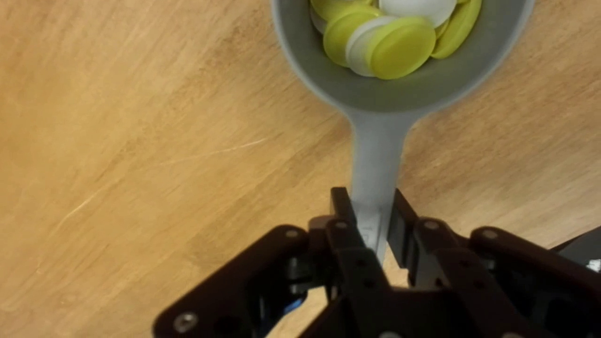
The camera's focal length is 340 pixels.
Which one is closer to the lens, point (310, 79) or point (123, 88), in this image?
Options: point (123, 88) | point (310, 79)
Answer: point (310, 79)
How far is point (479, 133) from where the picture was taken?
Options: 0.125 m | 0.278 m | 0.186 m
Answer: 0.186 m
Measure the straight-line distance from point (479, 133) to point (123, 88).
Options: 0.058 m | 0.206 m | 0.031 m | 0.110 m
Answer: 0.206 m
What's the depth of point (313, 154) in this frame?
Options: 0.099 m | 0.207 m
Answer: 0.207 m
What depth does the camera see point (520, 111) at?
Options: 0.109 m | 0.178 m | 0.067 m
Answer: 0.178 m
